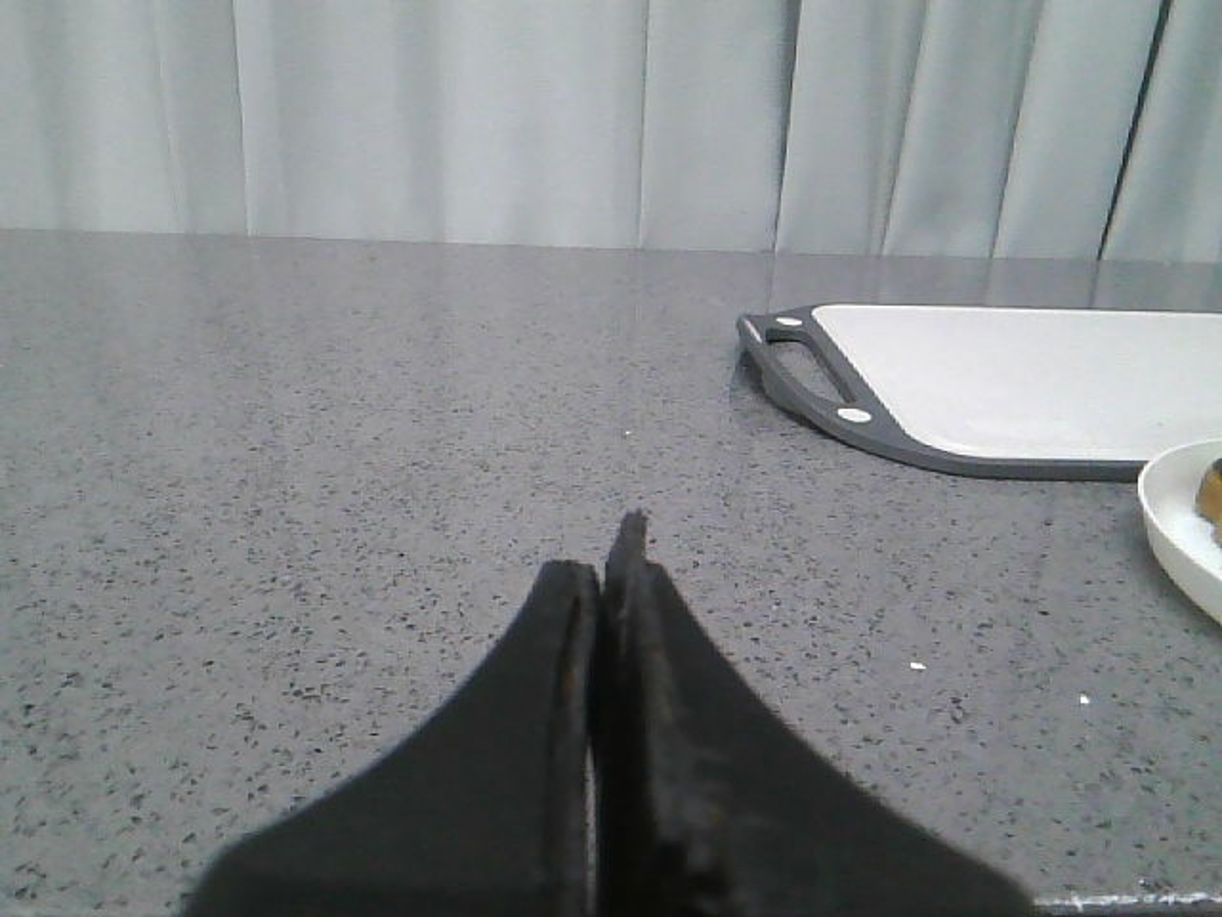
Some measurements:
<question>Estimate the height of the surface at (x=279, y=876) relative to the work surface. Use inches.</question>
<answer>4.7 inches</answer>
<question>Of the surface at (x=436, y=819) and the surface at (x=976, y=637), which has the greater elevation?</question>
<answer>The surface at (x=436, y=819)</answer>
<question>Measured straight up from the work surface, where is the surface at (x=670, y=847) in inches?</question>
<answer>4.4 inches</answer>
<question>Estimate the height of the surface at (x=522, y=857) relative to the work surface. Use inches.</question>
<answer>4.7 inches</answer>
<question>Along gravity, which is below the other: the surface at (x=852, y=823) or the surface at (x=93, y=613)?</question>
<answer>The surface at (x=93, y=613)</answer>
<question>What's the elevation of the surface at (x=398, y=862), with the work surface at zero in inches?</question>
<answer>4.7 inches</answer>
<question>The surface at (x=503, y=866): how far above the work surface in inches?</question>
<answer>4.7 inches</answer>
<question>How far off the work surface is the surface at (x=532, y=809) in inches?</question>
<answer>4.6 inches</answer>
